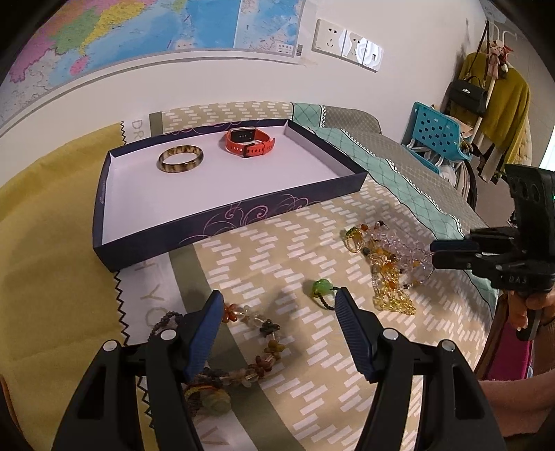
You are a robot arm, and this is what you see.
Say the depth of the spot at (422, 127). 642 mm
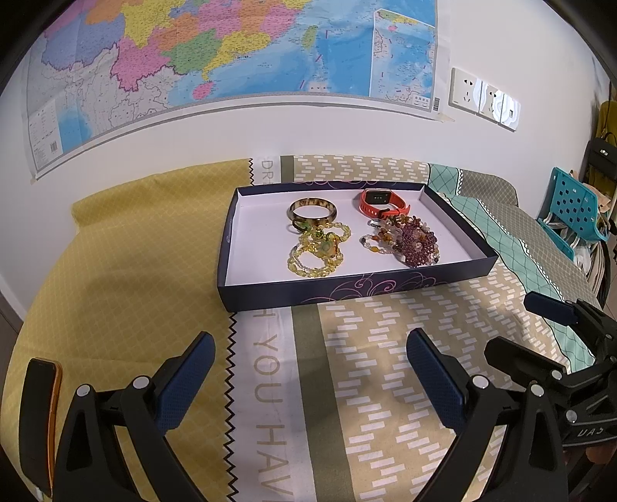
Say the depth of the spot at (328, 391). 147 mm
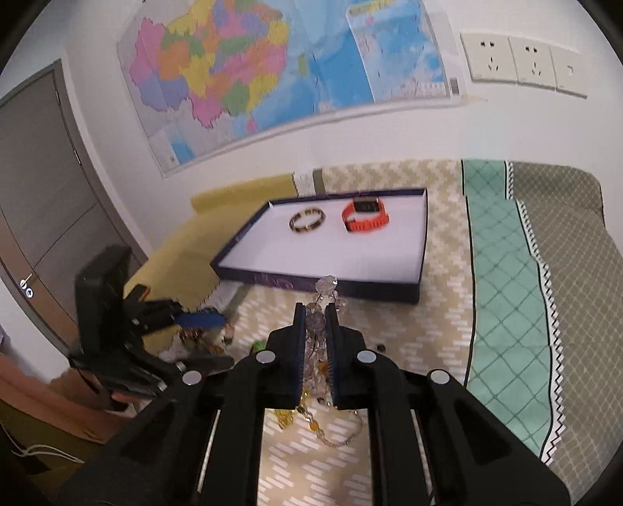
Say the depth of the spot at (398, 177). 401 mm
